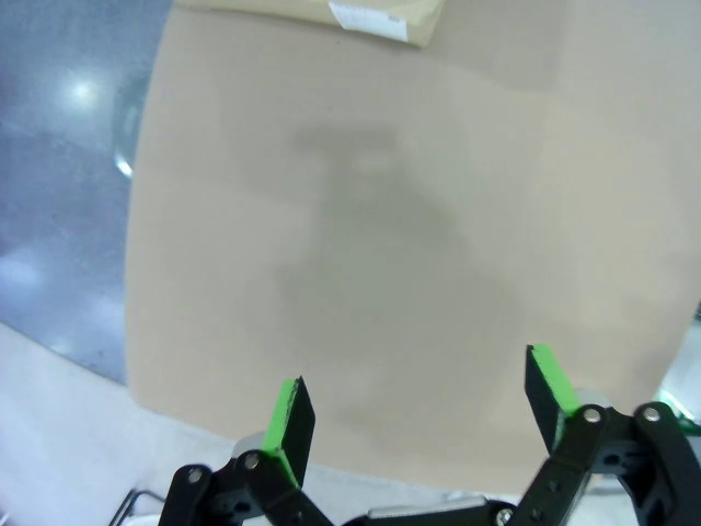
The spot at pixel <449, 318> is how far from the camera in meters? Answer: 0.345 meters.
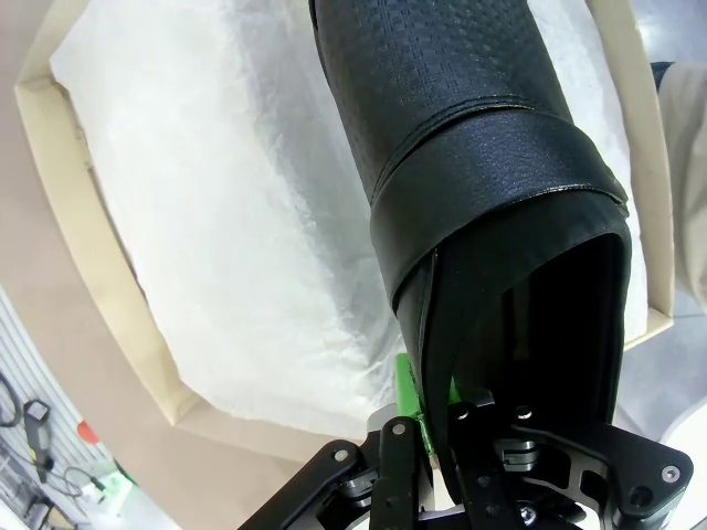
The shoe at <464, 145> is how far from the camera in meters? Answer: 0.084 meters.
